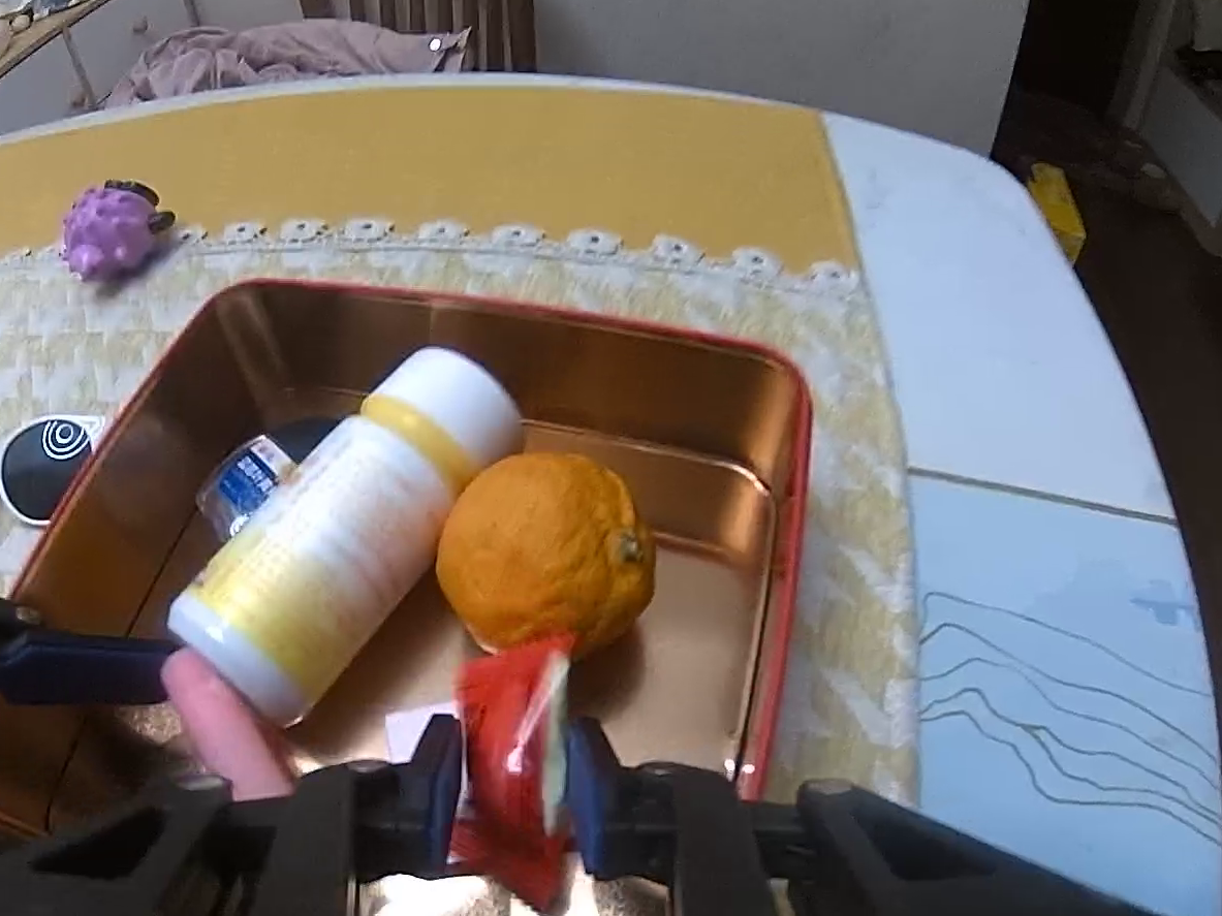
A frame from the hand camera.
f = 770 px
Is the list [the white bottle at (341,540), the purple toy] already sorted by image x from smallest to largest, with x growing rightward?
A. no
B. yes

A. no

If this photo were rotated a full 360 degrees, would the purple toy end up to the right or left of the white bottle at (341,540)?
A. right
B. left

B. left

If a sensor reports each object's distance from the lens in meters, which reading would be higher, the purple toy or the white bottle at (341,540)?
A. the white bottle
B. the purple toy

B. the purple toy

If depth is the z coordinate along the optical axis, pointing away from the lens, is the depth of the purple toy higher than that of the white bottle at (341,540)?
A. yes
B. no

A. yes

